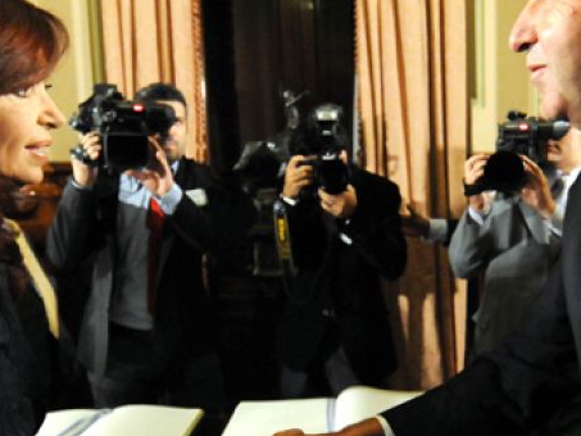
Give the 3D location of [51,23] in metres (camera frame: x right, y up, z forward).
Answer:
(-0.34, 0.27, 1.18)

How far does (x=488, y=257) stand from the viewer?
9.62ft

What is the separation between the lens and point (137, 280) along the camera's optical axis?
2847 millimetres

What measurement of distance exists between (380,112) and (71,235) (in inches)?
79.0

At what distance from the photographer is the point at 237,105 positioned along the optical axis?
4.53 metres

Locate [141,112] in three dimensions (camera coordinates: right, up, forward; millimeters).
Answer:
(-504, 358, 2839)

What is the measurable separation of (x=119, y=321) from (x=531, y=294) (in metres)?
1.36

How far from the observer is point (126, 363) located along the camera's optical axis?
2.80 metres

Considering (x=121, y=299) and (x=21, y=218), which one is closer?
(x=121, y=299)

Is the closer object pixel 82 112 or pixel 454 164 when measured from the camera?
pixel 82 112

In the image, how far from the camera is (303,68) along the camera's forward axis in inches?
179

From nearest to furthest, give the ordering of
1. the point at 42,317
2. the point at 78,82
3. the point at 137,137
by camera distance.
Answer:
the point at 42,317 < the point at 137,137 < the point at 78,82

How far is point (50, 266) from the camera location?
3.04 m

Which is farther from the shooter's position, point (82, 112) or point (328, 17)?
point (328, 17)

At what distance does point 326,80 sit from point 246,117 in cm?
48

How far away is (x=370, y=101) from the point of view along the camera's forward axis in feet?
14.2

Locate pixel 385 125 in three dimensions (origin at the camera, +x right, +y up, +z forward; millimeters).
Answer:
(493, 482, 4326)

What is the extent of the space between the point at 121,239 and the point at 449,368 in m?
2.21

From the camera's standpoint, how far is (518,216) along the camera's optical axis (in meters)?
2.85

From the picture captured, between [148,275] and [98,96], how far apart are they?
0.64 meters

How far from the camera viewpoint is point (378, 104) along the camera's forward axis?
14.1 feet

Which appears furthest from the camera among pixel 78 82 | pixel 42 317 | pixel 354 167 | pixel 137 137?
pixel 78 82

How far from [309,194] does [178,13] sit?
1606 mm
